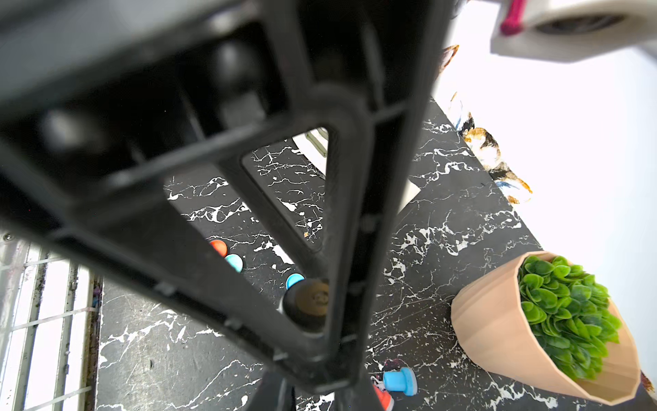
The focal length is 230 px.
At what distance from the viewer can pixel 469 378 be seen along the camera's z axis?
0.31 m

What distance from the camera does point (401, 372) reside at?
28.1 centimetres

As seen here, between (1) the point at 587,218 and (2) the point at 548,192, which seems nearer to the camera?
(1) the point at 587,218

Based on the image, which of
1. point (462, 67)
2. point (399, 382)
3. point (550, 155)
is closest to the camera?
point (399, 382)

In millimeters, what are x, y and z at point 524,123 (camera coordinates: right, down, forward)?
(399, -156, 489)

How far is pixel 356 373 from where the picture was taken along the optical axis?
6.2cm

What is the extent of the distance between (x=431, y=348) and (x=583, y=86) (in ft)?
1.56

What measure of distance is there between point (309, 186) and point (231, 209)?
0.13 metres

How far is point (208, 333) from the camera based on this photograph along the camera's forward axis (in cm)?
26.1

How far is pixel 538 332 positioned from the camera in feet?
0.83

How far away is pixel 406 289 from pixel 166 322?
31.8 centimetres

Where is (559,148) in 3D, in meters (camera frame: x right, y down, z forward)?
(0.429, -0.099, 0.448)

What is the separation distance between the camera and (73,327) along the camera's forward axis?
9.17 inches

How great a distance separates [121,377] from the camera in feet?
0.74

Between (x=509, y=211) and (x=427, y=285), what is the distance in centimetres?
27.9

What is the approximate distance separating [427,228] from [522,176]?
273mm

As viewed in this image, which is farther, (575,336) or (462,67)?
(462,67)

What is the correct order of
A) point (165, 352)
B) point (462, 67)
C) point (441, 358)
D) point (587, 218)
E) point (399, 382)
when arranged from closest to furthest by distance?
1. point (165, 352)
2. point (399, 382)
3. point (441, 358)
4. point (587, 218)
5. point (462, 67)

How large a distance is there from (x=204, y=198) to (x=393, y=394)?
352 millimetres

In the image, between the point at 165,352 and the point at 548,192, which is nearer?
the point at 165,352

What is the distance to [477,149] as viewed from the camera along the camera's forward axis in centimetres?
58.2

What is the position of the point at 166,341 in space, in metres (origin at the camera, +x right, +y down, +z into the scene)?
(-0.182, 0.142, 0.248)

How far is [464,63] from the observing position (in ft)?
1.88
